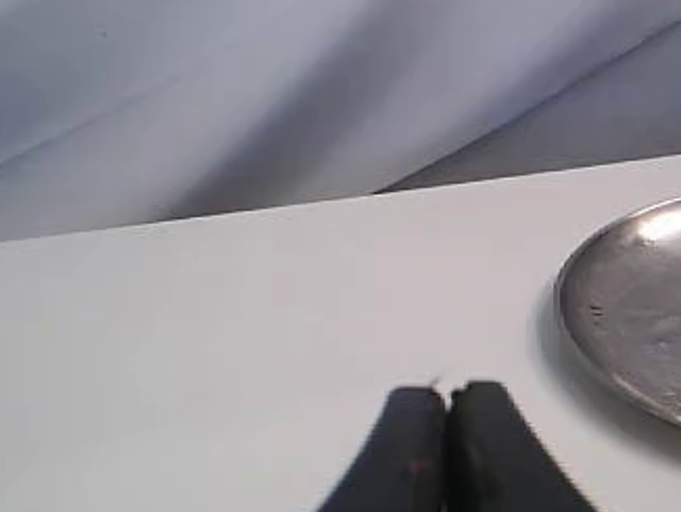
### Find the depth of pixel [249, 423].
approximately 46.9 cm

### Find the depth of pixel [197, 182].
approximately 87.0 cm

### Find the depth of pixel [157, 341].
approximately 54.9 cm

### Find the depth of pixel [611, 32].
approximately 85.9 cm

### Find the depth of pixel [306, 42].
approximately 82.4 cm

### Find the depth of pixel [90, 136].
approximately 83.4 cm

